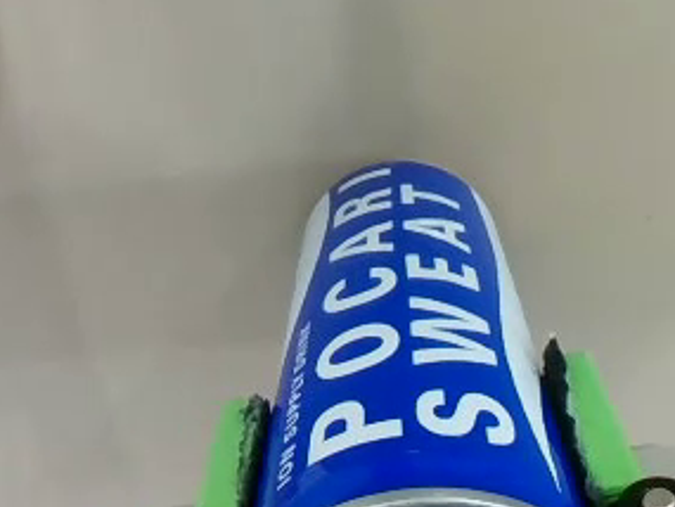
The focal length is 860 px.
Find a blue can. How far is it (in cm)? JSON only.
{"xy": [413, 389], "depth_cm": 12.1}
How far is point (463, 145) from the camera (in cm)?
22.4
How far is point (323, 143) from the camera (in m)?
0.23
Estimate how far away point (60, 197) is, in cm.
23.3
